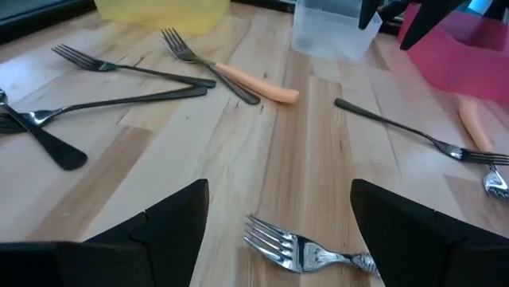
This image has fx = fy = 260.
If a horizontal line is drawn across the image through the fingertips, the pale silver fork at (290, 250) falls below it.
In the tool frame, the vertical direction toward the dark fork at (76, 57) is up.
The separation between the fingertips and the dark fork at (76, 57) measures 30 cm.
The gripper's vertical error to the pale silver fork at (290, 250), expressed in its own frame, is 6 cm down.
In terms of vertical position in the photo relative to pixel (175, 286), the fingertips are further up.
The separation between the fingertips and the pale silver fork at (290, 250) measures 7 cm.
